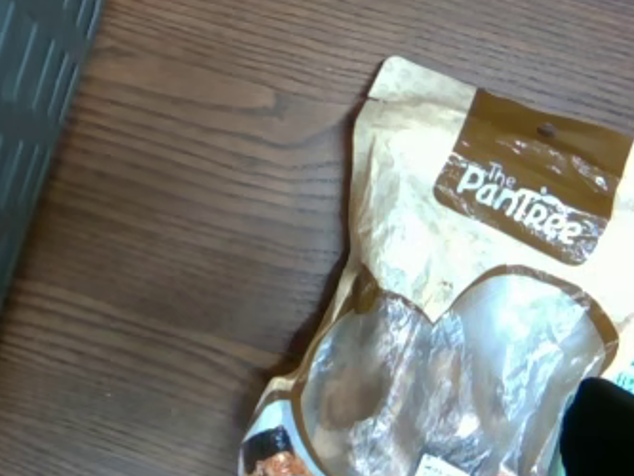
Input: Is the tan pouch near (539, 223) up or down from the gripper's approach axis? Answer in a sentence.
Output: For pointing at the tan pouch near (539, 223), the required vertical shift in the gripper frame is down.
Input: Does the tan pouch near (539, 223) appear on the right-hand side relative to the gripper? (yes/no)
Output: Yes
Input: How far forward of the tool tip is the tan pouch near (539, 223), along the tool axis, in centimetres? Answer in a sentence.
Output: The approach depth from the fingertips to the tan pouch near (539, 223) is about 17.1cm.
